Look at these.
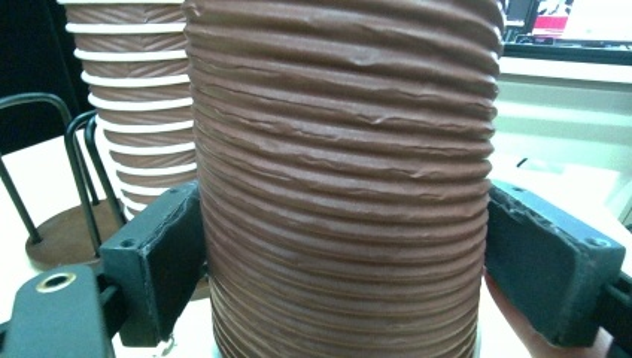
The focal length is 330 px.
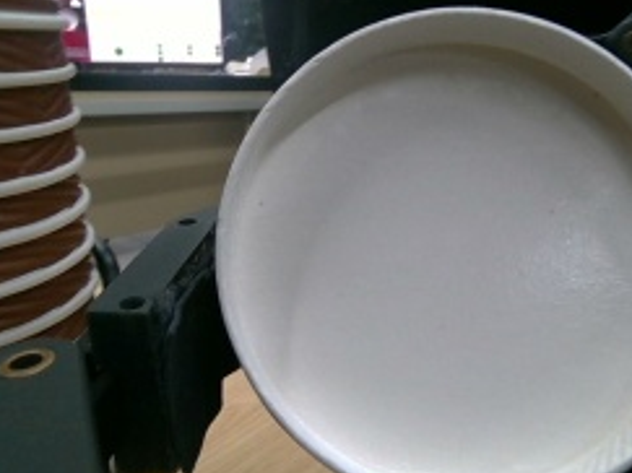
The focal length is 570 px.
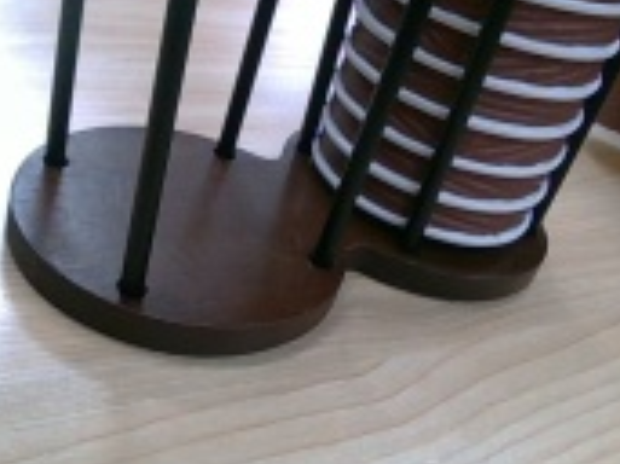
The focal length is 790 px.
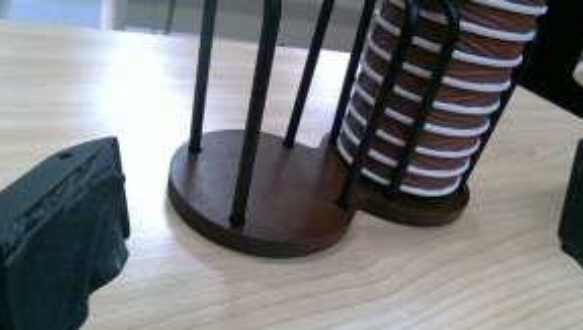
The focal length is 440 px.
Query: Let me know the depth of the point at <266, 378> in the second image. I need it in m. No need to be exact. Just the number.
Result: 0.08
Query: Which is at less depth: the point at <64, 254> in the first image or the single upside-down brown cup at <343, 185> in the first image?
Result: single upside-down brown cup at <343, 185> in the first image
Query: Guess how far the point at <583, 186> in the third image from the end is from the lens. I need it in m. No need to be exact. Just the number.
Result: 0.09
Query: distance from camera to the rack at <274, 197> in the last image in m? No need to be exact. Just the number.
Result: 0.24
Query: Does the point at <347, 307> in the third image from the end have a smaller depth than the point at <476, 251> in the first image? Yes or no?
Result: no
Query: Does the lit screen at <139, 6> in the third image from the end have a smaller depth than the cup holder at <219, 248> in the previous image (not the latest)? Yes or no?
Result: no
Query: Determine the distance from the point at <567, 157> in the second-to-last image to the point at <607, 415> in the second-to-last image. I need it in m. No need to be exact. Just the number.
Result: 0.09
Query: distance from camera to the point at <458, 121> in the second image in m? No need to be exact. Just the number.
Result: 0.09
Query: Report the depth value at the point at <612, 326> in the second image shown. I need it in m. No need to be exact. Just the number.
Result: 0.08
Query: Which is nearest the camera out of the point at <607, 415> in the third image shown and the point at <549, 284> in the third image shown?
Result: point at <607, 415> in the third image shown
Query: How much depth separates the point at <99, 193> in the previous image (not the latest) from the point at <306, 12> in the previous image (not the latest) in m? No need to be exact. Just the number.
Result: 0.27
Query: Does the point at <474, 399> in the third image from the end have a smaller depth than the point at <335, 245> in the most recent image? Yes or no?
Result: yes
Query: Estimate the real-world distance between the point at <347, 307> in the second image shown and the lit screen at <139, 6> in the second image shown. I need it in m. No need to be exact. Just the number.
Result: 2.10
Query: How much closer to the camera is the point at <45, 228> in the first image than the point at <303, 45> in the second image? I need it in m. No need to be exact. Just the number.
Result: 1.23
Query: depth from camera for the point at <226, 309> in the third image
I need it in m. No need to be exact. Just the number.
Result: 0.22
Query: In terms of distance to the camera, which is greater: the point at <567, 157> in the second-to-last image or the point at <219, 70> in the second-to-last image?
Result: point at <219, 70> in the second-to-last image
